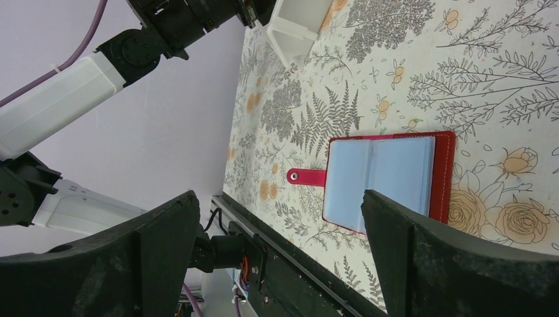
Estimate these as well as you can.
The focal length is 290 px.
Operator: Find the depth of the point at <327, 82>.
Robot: roughly 38.7 cm
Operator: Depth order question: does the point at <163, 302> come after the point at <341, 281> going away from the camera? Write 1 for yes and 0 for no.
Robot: 0
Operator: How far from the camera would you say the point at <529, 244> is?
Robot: roughly 17.6 cm
